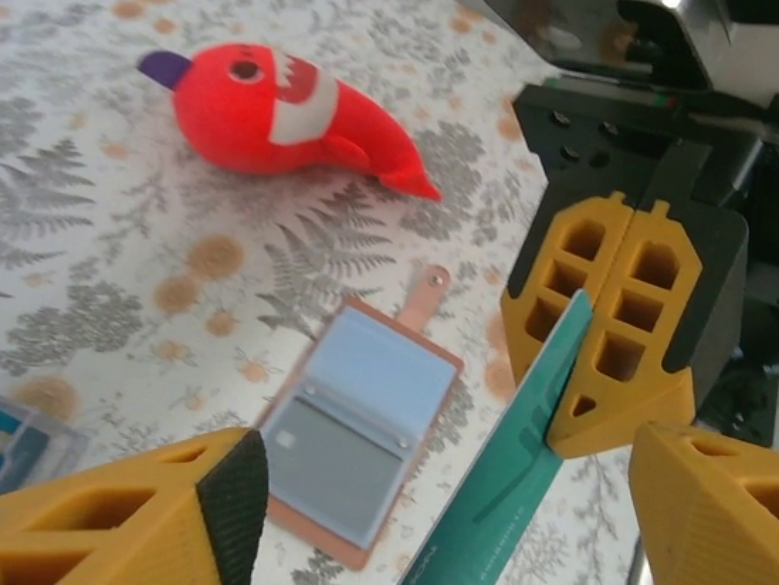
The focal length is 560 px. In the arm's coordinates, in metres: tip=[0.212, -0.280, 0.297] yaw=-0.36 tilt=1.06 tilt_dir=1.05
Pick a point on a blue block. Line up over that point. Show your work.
Blue block: pixel (19, 428)
Where the gripper would land: (318, 575)
Offset right in the picture ~ -0.172 m
Offset up in the picture ~ 0.066 m
Picture right, in the arm's axes = (cos(yaw), sin(yaw)) = (cos(-0.36), sin(-0.36)) = (0.936, -0.352)
Picture up, in the arm's axes = (-sin(yaw), cos(yaw)) = (0.352, 0.936)
Move = offset right * picture right + offset up * picture up = -0.172 * (0.936, -0.352) + 0.066 * (0.352, 0.936) = (-0.138, 0.122) m
Goal = tip + move = (0.212, -0.280) + (-0.138, 0.122) = (0.074, -0.158) m
Length of the move = sqrt((-0.138)**2 + 0.122**2) = 0.184 m
Lined up already (within 0.02 m)? 0.184 >= 0.02, so no
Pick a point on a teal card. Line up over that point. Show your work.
Teal card: pixel (534, 465)
Where the gripper would land: (318, 575)
Offset right in the picture ~ 0.034 m
Offset up in the picture ~ 0.009 m
Picture right, in the arm's axes = (cos(yaw), sin(yaw)) = (cos(-0.36), sin(-0.36)) = (0.936, -0.352)
Picture up, in the arm's axes = (-sin(yaw), cos(yaw)) = (0.352, 0.936)
Move = offset right * picture right + offset up * picture up = 0.034 * (0.936, -0.352) + 0.009 * (0.352, 0.936) = (0.035, -0.004) m
Goal = tip + move = (0.212, -0.280) + (0.035, -0.004) = (0.247, -0.284) m
Length of the move = sqrt(0.035**2 + (-0.004)**2) = 0.035 m
Lined up already (within 0.02 m)? 0.035 >= 0.02, so no
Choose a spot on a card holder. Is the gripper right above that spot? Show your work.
Card holder: pixel (359, 428)
Where the gripper would land: (318, 575)
Offset right in the picture ~ 0.018 m
Offset up in the picture ~ 0.086 m
Picture right, in the arm's axes = (cos(yaw), sin(yaw)) = (cos(-0.36), sin(-0.36)) = (0.936, -0.352)
Picture up, in the arm's axes = (-sin(yaw), cos(yaw)) = (0.352, 0.936)
Move = offset right * picture right + offset up * picture up = 0.018 * (0.936, -0.352) + 0.086 * (0.352, 0.936) = (0.047, 0.074) m
Goal = tip + move = (0.212, -0.280) + (0.047, 0.074) = (0.259, -0.206) m
Length of the move = sqrt(0.047**2 + 0.074**2) = 0.088 m
Lined up (within 0.02 m)? 0.088 >= 0.02, so no
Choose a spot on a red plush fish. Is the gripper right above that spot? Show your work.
Red plush fish: pixel (273, 117)
Where the gripper would land: (318, 575)
Offset right in the picture ~ -0.070 m
Offset up in the picture ~ 0.282 m
Picture right, in the arm's axes = (cos(yaw), sin(yaw)) = (cos(-0.36), sin(-0.36)) = (0.936, -0.352)
Picture up, in the arm's axes = (-sin(yaw), cos(yaw)) = (0.352, 0.936)
Move = offset right * picture right + offset up * picture up = -0.070 * (0.936, -0.352) + 0.282 * (0.352, 0.936) = (0.034, 0.289) m
Goal = tip + move = (0.212, -0.280) + (0.034, 0.289) = (0.246, 0.009) m
Length of the move = sqrt(0.034**2 + 0.289**2) = 0.291 m
Lined up (within 0.02 m)? 0.291 >= 0.02, so no
